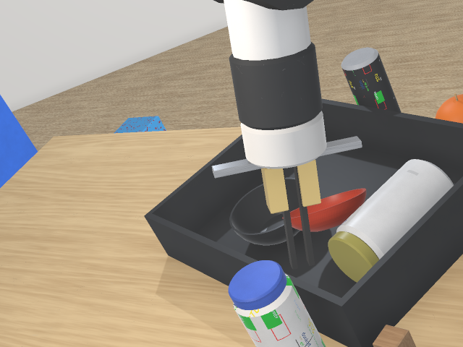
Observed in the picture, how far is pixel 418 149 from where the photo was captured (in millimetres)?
1099

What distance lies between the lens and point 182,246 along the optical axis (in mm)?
1116

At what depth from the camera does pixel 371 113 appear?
1128 millimetres

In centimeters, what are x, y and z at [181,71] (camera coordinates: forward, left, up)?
(409.0, 24.6, 50.0)

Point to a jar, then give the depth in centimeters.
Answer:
[387, 216], 93.0 centimeters

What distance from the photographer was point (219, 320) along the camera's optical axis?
102.8cm

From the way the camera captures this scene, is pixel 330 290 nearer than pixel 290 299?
No

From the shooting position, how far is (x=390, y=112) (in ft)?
3.621

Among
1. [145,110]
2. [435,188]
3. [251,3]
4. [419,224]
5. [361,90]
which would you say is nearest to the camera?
[251,3]

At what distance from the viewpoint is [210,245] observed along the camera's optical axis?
3.379 feet

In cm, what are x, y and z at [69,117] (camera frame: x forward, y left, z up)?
(422.7, 82.0, 28.3)

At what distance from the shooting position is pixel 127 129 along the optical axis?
3107mm

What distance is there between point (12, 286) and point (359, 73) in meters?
0.630

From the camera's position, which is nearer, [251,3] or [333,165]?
[251,3]

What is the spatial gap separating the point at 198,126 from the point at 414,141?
2.447m

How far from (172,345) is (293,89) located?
523 millimetres

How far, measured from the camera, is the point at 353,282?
0.976 metres

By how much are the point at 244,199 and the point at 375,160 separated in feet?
0.627
